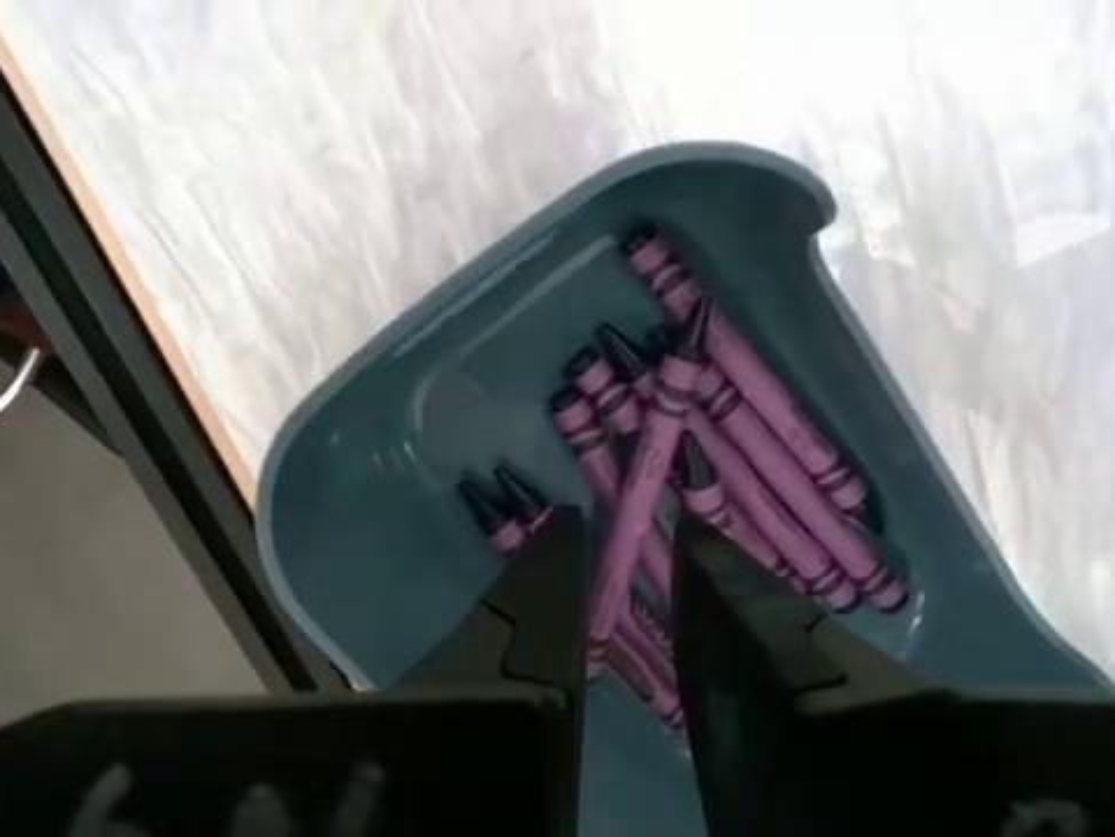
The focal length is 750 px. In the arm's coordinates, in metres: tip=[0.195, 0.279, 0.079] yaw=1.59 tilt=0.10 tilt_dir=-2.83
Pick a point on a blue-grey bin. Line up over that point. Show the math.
Blue-grey bin: pixel (379, 468)
Going straight down, the gripper lands at: (619, 438)
Error right in the image ≈ -0.052 m
Error up in the image ≈ -0.007 m
Image right, in the arm's axes = (cos(yaw), sin(yaw)) = (cos(1.59), sin(1.59)) = (-0.019, 1.000)
Image up, in the arm's axes = (-sin(yaw), cos(yaw)) = (-1.000, -0.019)
Move = error right × image right + error up × image up = -0.052 × (-0.019, 1.000) + (-0.007) × (-1.000, -0.019) = (0.008, -0.052) m
New position = tip + move = (0.195, 0.279) + (0.008, -0.052) = (0.203, 0.227) m
Distance to move = √(0.008² + (-0.052)²) = 0.053 m
Already lined up (within 0.02 m)? 0.053 ≥ 0.02, so no
